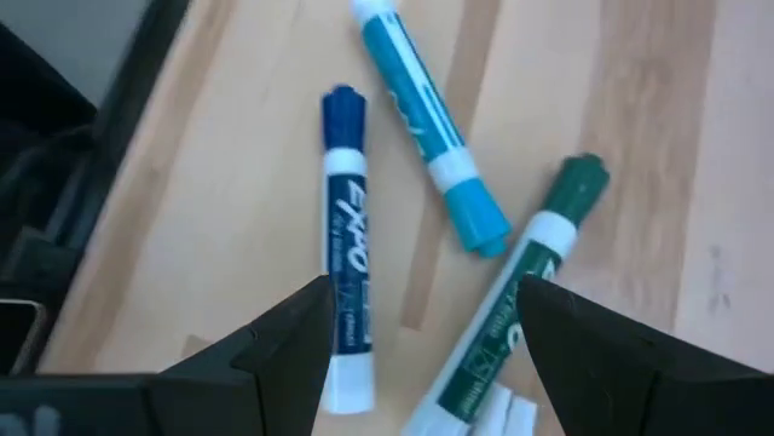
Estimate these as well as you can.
Operator: How big is the gap between the gripper tips and the green marker at (520, 291)?
Robot: I estimate 0.025 m.
Operator: What distance lies between the dark blue marker at (341, 230) and the tips of the gripper?
Robot: That's about 0.044 m.
Operator: How would the gripper need to translate, in its own coordinates, for its tips to touch the light blue marker at (429, 121)?
Robot: Head 0.005 m to the right, 0.038 m up and 0.056 m forward.
